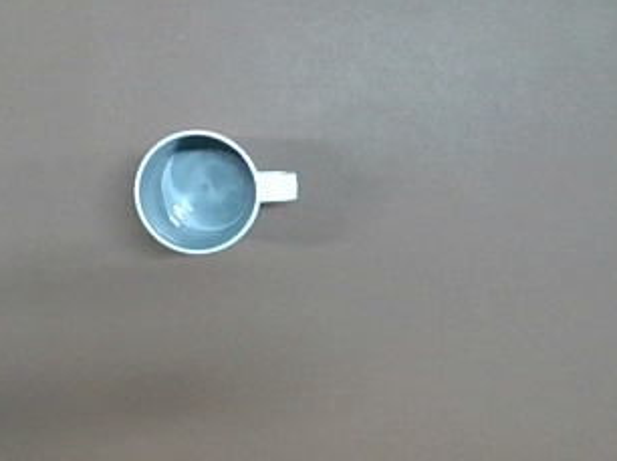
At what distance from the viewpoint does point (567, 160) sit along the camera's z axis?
2.022 feet

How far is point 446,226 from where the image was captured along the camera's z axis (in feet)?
2.03

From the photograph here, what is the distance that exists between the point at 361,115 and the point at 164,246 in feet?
0.60

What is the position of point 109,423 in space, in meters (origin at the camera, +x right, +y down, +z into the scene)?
(-0.165, 0.161, 0.628)

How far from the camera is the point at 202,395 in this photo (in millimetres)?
628

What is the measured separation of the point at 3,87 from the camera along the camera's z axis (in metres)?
0.59

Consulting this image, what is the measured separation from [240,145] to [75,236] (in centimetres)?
14.9

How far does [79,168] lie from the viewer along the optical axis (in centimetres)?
60.4

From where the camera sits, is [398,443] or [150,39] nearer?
[150,39]

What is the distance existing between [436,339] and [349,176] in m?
0.15

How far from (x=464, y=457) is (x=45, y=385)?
0.35 meters

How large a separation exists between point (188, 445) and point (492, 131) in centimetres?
34.9

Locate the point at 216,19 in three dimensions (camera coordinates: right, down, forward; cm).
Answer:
(-6.9, -15.7, 59.5)

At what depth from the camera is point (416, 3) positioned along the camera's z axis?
59.9 cm

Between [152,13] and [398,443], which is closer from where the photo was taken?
[152,13]

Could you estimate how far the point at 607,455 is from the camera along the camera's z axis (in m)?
0.65

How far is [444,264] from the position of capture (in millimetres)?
622

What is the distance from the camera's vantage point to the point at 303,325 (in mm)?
624

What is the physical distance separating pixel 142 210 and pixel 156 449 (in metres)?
0.21

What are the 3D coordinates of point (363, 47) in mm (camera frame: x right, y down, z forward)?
(40, -136, 602)
